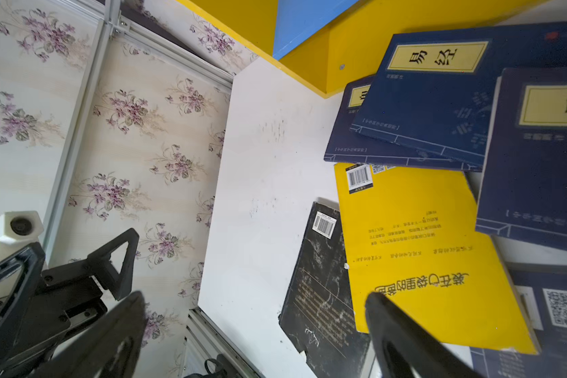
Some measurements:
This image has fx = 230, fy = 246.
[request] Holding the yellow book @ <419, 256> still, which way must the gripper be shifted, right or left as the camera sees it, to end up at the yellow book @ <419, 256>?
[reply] right
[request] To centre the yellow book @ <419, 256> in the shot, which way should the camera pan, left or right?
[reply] right
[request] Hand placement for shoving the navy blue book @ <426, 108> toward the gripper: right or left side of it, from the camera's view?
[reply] right
